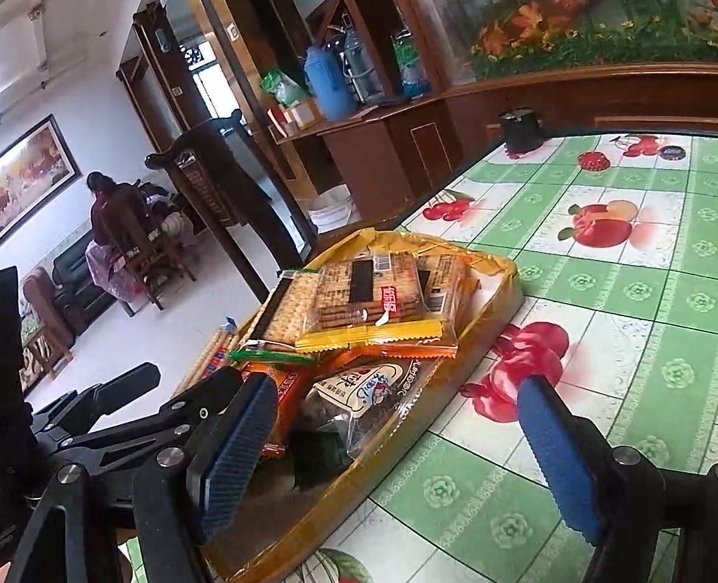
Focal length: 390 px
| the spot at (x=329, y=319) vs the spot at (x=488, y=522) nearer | the spot at (x=488, y=522) |
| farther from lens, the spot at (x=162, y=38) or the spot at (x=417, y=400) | the spot at (x=162, y=38) |
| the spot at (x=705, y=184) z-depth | 27.3 centimeters |
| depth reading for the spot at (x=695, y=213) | 25.5 centimeters |
